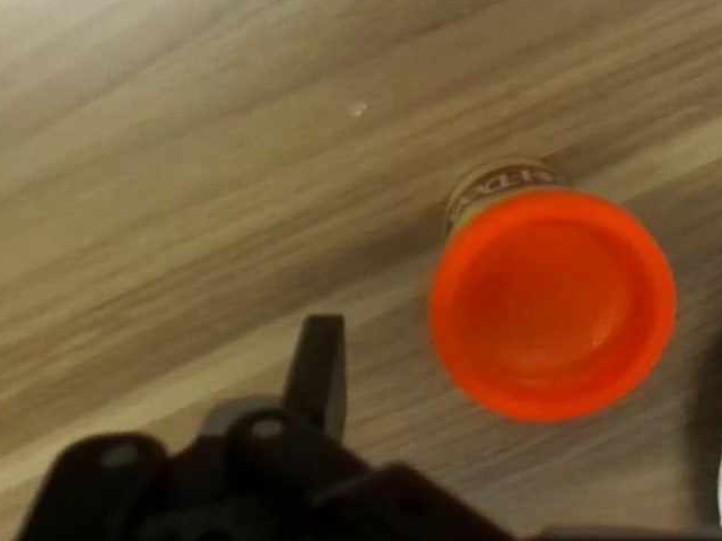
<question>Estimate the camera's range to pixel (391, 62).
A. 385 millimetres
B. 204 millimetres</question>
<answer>B.</answer>
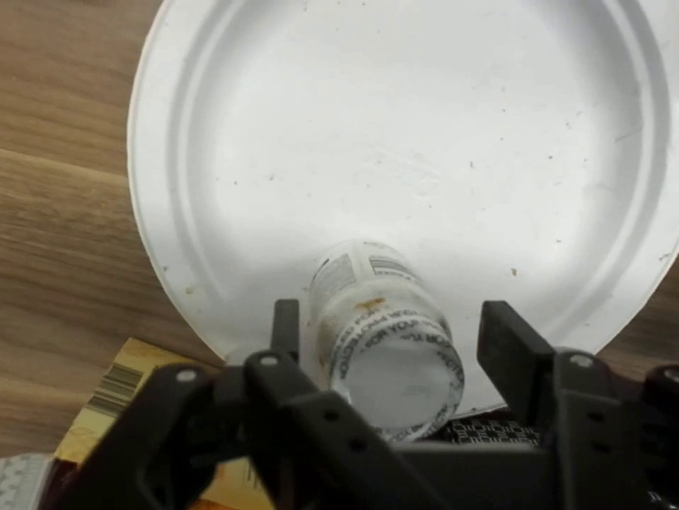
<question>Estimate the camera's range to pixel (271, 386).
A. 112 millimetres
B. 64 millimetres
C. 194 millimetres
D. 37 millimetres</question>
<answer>A.</answer>
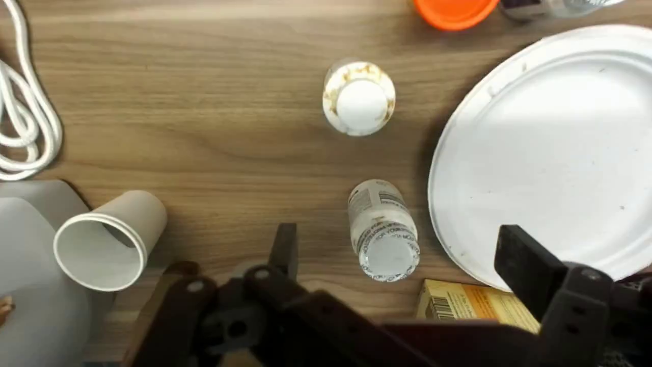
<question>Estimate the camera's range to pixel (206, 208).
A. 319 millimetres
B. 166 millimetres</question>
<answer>A.</answer>
